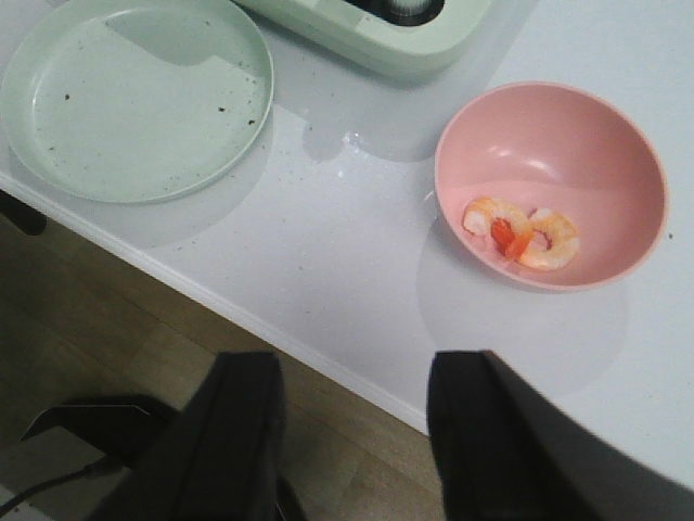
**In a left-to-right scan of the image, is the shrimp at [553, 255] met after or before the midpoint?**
after

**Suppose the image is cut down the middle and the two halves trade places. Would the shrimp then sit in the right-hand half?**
no

